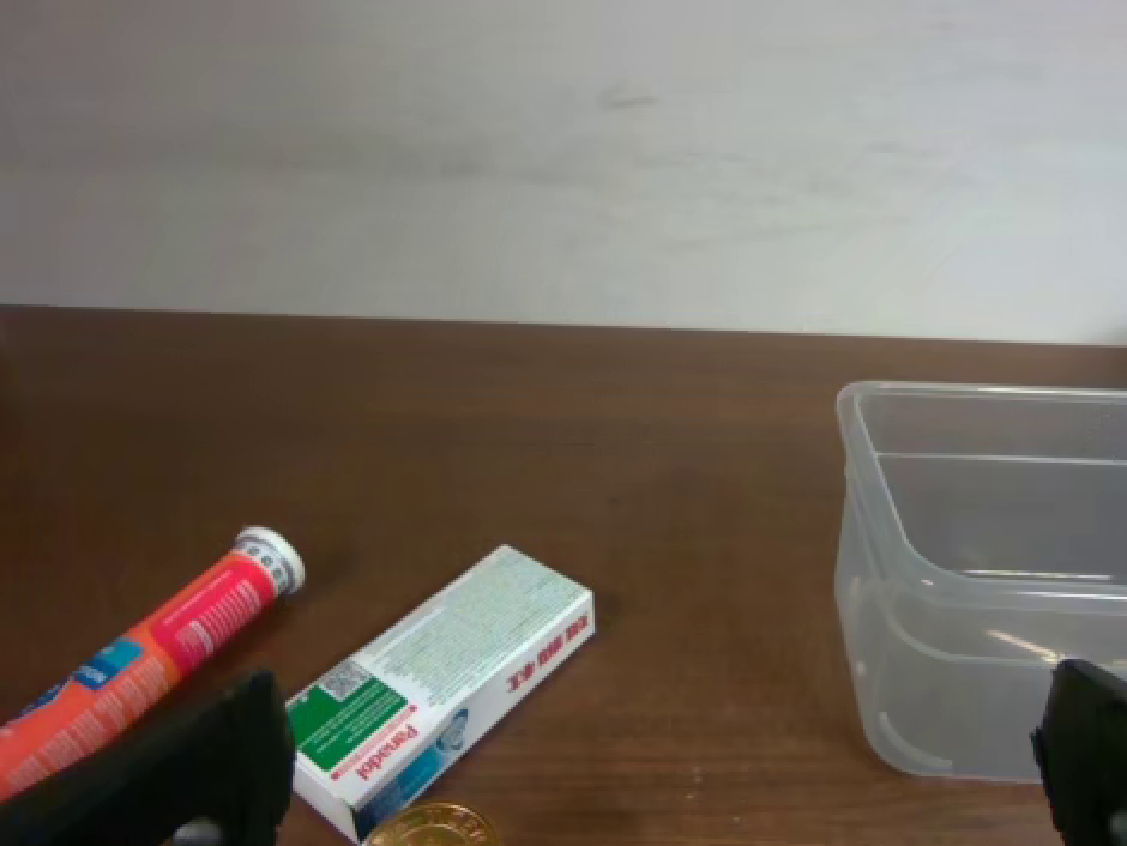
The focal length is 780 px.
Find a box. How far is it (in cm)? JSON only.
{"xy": [396, 710], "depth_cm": 26.7}
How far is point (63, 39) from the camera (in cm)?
54.0
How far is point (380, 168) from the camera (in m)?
0.580
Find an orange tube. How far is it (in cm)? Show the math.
Location: (113, 686)
Edges: (86, 662), (132, 720)
Apparent span = sqrt((132 - 86)**2 + (720 - 662)**2) = 74 px
True span ~ 2.7 cm
Depth = focal length * true span / apparent span = 780 * 2.7 / 74 = 28.5 cm
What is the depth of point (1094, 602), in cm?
22.5
